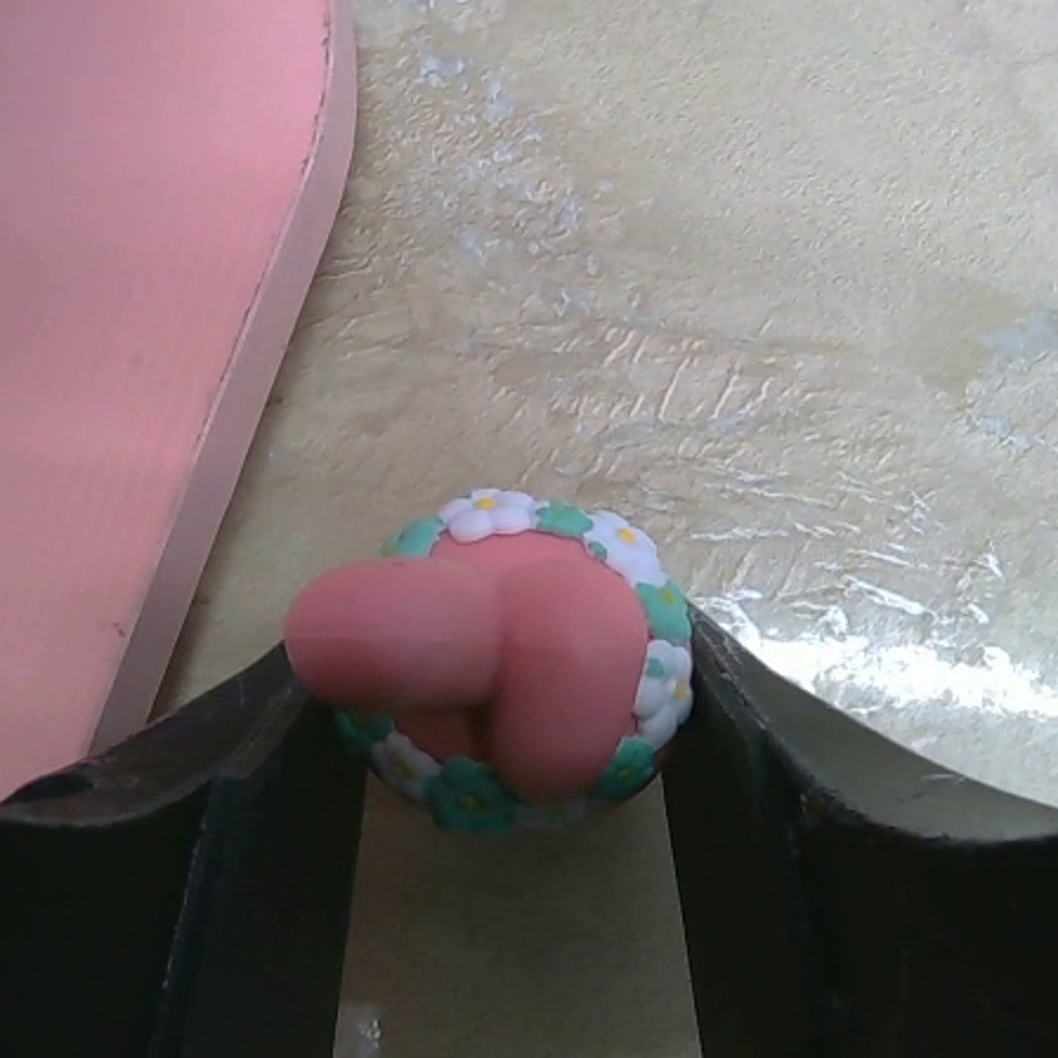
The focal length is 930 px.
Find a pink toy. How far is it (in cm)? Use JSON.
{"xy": [501, 662], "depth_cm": 9.3}
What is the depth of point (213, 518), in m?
0.147
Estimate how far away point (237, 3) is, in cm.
15.5
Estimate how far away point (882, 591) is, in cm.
15.2
